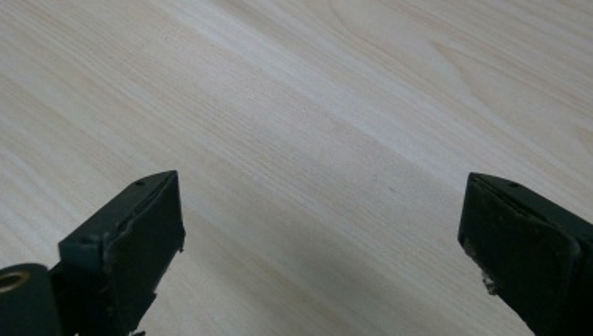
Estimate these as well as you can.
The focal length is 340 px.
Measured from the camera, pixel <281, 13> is 7.8 inches away.
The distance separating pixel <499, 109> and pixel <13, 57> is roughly 10.4 inches.
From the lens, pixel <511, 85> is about 7.3 inches away.
